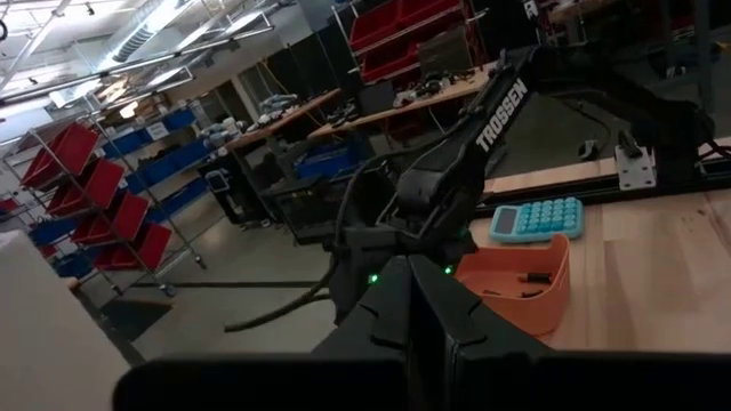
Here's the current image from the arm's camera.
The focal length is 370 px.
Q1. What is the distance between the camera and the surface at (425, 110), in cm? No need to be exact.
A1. 294 centimeters

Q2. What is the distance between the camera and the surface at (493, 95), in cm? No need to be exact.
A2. 39 centimeters

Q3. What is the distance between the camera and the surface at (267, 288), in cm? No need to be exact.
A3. 281 centimeters

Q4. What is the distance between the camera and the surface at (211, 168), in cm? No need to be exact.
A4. 385 centimeters

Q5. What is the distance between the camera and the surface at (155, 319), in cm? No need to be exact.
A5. 314 centimeters

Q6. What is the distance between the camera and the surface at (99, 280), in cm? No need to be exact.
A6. 401 centimeters

